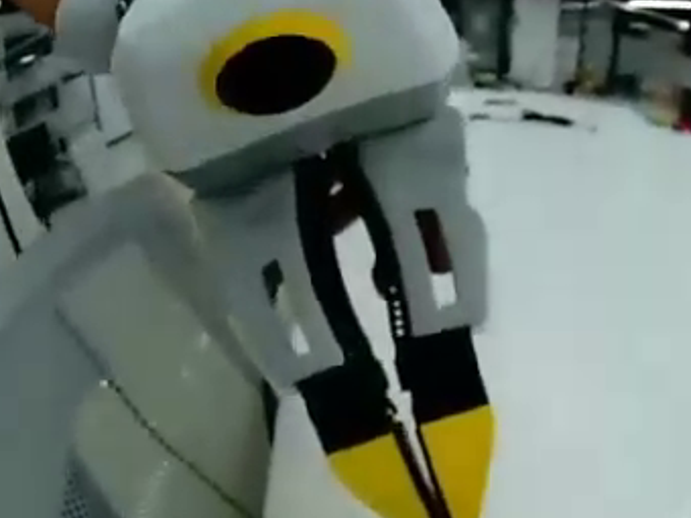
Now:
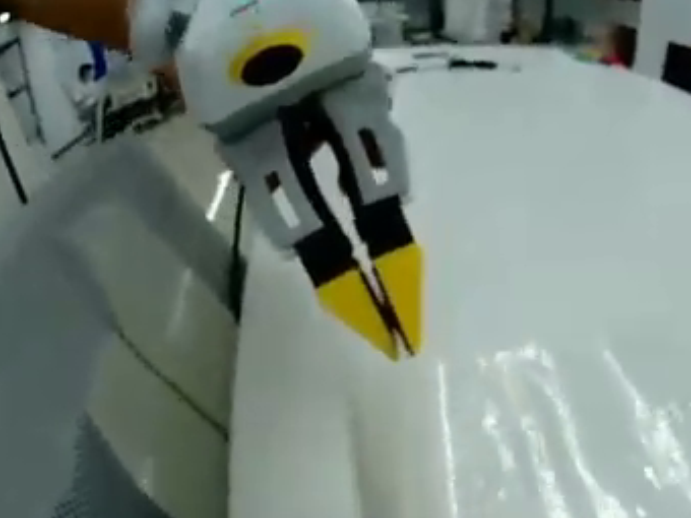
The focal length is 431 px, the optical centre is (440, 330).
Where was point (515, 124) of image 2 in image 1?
[595, 200]
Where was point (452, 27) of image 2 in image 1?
[517, 72]
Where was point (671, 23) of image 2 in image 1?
out of view
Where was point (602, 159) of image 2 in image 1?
[690, 255]
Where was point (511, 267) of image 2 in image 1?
[599, 408]
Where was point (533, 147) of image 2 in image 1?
[617, 232]
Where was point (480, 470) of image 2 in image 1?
out of view
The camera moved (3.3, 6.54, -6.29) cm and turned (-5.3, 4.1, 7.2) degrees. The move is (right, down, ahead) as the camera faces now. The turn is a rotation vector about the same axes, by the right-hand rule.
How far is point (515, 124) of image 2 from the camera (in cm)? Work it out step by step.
Same point in image 1: (595, 200)
Lens distortion: too large to triangulate
Depth by eye ≈ 61.8 cm
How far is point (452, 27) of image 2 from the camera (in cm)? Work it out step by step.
Same point in image 1: (517, 72)
Lens distortion: too large to triangulate
Depth by eye ≈ 316.5 cm
